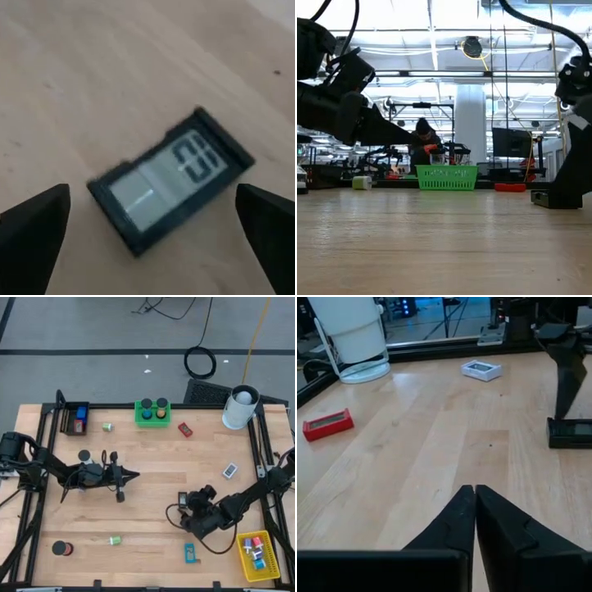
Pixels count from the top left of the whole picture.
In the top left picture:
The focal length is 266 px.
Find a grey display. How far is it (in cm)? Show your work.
Location: (170, 177)
Endpoints: (111, 221), (227, 132)
Span in the image = √((227 - 111)² + (221 - 132)²) = 146 px
Physical span ≈ 6.2 cm
Distance = focal length × physical span / span in the image = 266 × 6.2 / 146 = 11.3 cm
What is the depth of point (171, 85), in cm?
14.8
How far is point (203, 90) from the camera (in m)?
0.146
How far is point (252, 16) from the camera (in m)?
0.171
